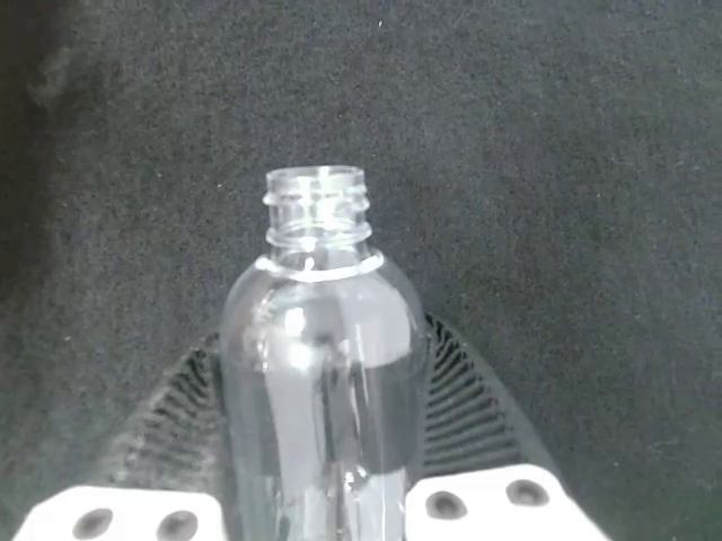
The estimated depth of pixel (x=49, y=301) from the camera is 16.0 centimeters.
In camera coordinates, pixel (x=713, y=345) has a depth of 17.1 centimeters.
The depth of pixel (x=467, y=58) is 18.7 centimeters.
Looking through the camera, pixel (x=116, y=51) is about 17.6 centimeters away.
Measured from the camera, pixel (x=659, y=241) is 18.1 centimeters away.
